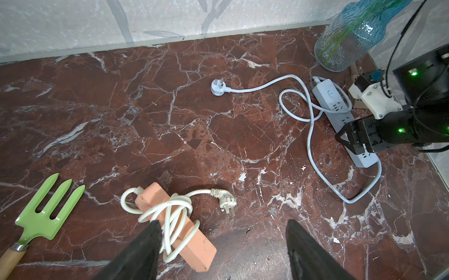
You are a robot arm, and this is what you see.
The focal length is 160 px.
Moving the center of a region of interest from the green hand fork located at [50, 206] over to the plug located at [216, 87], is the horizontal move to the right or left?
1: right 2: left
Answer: 1: right
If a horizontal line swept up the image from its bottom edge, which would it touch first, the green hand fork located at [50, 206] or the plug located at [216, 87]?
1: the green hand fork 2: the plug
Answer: 1: the green hand fork
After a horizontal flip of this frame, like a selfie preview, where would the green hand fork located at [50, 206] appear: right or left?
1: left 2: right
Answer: 2: right
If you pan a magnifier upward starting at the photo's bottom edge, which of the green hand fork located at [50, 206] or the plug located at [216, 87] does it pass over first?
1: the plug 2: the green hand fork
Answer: 2: the green hand fork
